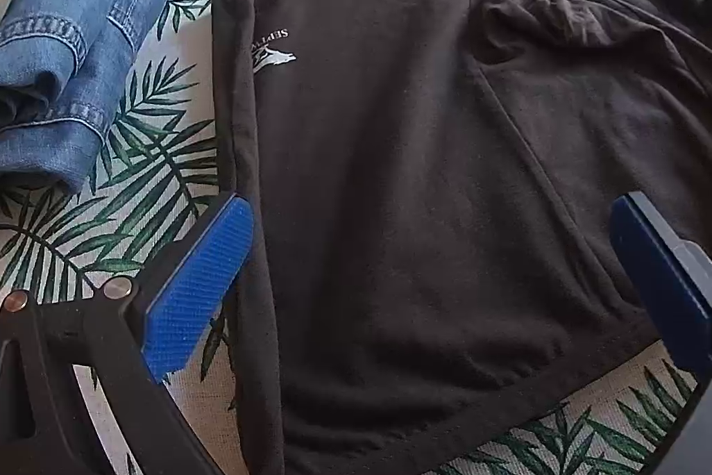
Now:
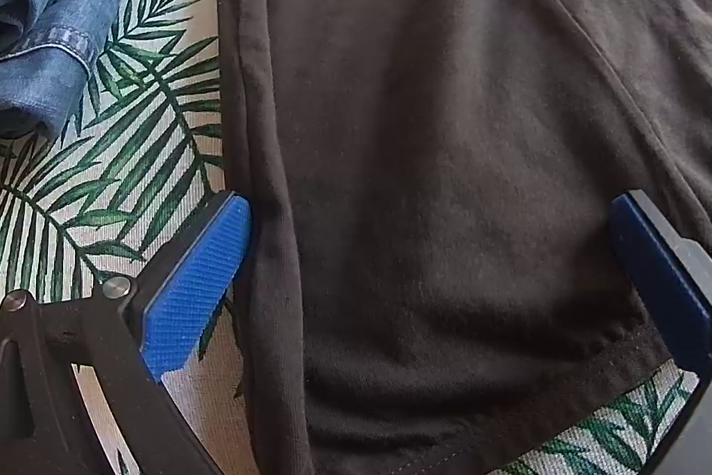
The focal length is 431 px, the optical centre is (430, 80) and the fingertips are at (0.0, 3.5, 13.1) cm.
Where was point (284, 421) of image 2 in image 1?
[266, 426]
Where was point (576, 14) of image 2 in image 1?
[511, 112]
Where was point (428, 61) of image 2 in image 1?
[383, 152]
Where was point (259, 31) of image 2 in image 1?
[248, 120]
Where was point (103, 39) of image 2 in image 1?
[113, 111]
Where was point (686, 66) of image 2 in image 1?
[608, 154]
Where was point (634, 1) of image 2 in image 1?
[568, 94]
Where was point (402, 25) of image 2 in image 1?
[365, 119]
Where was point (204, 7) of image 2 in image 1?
[201, 91]
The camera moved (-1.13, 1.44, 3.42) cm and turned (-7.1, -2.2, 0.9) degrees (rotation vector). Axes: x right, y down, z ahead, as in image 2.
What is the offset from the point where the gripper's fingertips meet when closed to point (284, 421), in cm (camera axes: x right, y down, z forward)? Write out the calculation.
Same point in image 1: (266, 426)
Lens distortion: too large to triangulate
Estimated depth: about 7.0 cm
Right of the camera: about -3.3 cm
Down from the camera: about 7.7 cm
From the fingertips = (right, down, depth) - fingertips = (-3.3, 7.7, 7.0) - (0.0, 3.5, 13.1) = (-3.3, 4.2, -6.1) cm
Would the fingertips close on that exact spot? no
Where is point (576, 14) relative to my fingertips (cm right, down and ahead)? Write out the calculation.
Same point in image 1: (511, 112)
Lens distortion: too large to triangulate
Estimated depth: about 15.1 cm
Right of the camera: about 5.4 cm
Down from the camera: about -2.4 cm
From the fingertips = (right, down, depth) - fingertips = (5.4, -2.4, 15.1) - (0.0, 3.5, 13.1) = (5.4, -5.9, 2.0) cm
Would the fingertips close on that exact spot? no
